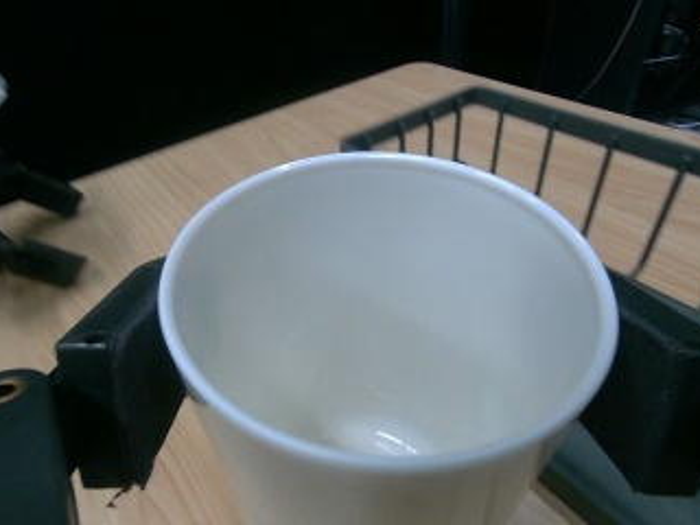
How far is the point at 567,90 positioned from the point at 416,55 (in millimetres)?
422

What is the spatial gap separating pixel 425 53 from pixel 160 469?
141.5 cm

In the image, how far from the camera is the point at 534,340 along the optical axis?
9.0cm

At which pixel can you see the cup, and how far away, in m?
(388, 318), 0.120 m

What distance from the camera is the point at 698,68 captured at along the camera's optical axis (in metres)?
1.627

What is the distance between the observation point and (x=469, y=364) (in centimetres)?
11.0

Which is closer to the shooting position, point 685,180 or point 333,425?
point 333,425

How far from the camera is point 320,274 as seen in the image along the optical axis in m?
0.109

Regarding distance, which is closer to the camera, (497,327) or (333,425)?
(497,327)

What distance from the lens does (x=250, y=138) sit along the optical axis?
455 mm

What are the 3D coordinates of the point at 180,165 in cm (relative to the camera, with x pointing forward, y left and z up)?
(42.3, 15.5, 8.9)

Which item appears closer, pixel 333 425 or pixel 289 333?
pixel 289 333

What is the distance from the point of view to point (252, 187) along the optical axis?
0.089 m

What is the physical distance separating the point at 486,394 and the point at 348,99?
46.3 centimetres

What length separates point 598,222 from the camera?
32.4 cm

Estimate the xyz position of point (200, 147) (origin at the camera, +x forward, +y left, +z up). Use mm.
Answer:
(448, 144, 110)

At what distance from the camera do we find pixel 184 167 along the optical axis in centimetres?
41.7

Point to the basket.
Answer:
[611,165]

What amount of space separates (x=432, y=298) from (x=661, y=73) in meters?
1.810
